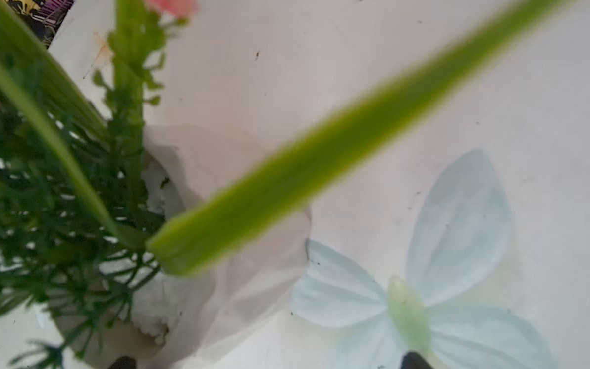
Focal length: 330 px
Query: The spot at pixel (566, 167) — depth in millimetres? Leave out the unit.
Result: 136
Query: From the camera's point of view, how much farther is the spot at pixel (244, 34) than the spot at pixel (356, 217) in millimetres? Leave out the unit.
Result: 33
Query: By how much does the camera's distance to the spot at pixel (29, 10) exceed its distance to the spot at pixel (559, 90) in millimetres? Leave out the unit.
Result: 104
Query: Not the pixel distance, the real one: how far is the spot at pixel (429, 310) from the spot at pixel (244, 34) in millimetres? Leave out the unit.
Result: 166
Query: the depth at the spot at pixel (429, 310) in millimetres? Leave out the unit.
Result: 149
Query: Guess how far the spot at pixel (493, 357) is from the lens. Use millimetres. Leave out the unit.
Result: 141
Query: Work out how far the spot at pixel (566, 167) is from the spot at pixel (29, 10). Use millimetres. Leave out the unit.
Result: 351
